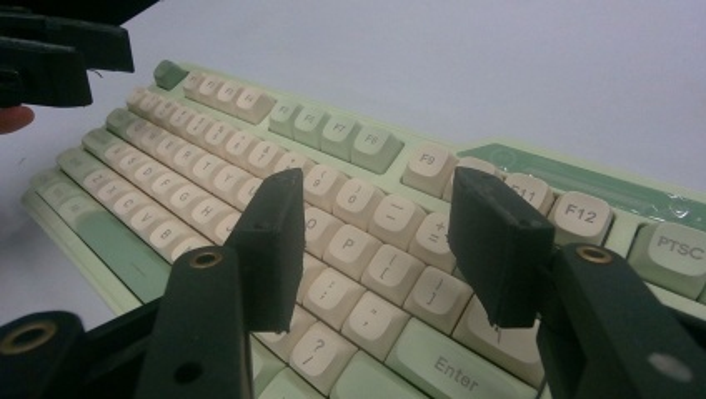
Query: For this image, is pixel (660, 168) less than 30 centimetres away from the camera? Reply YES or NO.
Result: YES
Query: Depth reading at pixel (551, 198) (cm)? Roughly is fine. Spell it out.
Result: Thirteen centimetres
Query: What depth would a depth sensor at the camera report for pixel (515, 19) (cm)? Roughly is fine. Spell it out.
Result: Twenty-six centimetres
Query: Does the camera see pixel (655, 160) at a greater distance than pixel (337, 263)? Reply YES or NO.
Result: YES
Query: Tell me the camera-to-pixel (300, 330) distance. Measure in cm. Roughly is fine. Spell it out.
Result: Thirteen centimetres
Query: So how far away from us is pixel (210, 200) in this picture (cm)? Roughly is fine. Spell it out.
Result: Seventeen centimetres
